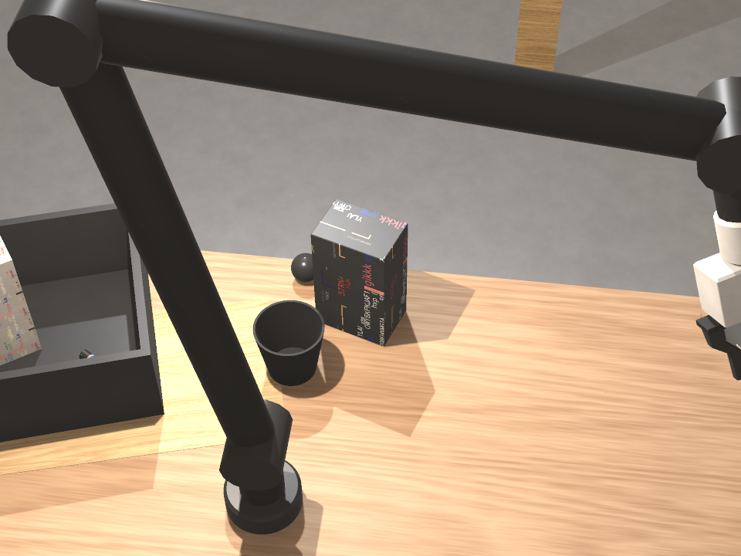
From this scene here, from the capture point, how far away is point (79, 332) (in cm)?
162.1

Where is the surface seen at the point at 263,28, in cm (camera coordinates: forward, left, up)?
(96.1, 8.3, 19.3)

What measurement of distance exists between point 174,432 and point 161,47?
27.07 inches

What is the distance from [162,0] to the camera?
351.0 cm

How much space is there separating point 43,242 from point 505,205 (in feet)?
5.050

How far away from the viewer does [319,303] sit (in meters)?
1.602

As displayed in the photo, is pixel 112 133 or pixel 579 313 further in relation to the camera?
pixel 579 313

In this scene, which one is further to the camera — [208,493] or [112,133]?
[208,493]

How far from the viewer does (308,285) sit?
5.499 feet

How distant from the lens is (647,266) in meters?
2.826

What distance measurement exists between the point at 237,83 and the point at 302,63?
0.181 ft

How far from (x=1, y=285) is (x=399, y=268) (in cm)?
48.5

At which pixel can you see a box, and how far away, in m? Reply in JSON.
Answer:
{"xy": [360, 271], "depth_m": 1.516}

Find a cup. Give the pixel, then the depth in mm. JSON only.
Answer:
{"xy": [289, 337], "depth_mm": 1589}

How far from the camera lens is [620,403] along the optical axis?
1543mm

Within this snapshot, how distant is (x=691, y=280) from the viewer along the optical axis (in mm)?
2797

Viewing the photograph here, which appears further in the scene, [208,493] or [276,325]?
[276,325]

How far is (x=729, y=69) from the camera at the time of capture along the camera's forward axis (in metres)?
3.288

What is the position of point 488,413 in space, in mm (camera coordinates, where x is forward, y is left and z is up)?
(1535, -147, -168)
